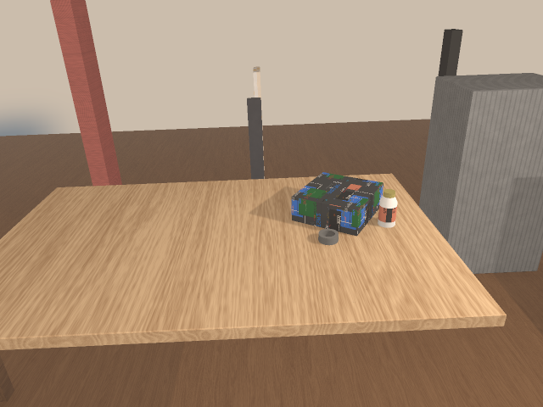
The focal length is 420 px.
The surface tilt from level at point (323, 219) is 90°.
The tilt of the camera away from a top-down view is 65°.
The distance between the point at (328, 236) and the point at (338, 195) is 12.1 centimetres.
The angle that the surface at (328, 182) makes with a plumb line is 90°.
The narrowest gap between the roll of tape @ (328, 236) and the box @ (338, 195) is 2.6 centimetres.
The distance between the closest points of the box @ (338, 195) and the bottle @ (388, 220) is 2.2 centimetres.
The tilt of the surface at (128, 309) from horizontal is 0°.
